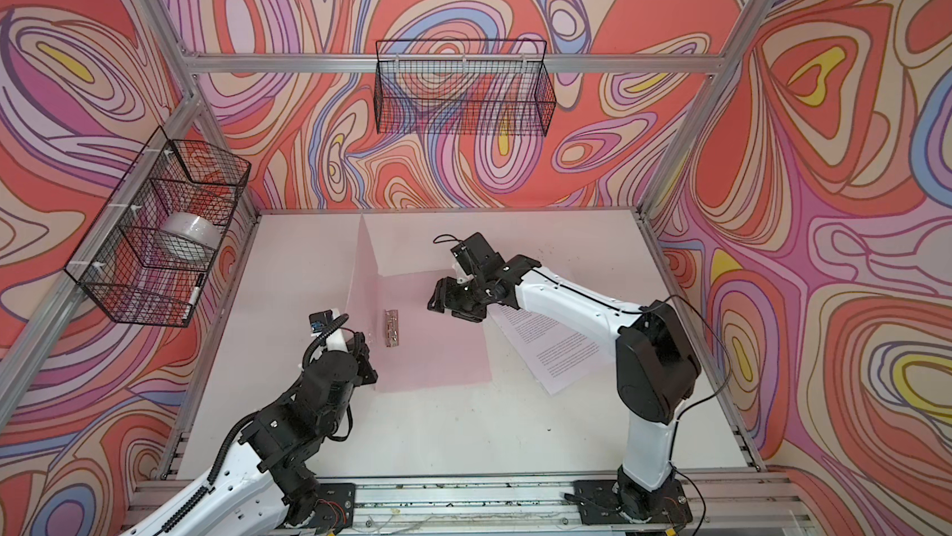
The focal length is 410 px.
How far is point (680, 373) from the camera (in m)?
0.513
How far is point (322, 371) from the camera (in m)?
0.556
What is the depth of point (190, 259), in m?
0.748
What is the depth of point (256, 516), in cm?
58.8
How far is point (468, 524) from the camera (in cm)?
73.5
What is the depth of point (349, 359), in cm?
58.7
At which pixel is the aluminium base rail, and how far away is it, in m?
(522, 518), 0.735 m
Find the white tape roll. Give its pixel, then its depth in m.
(184, 234), 0.721 m
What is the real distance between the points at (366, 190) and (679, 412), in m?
0.943
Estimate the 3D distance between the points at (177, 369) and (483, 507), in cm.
69.3
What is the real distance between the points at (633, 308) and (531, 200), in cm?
75.8
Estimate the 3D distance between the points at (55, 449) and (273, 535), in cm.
36.2
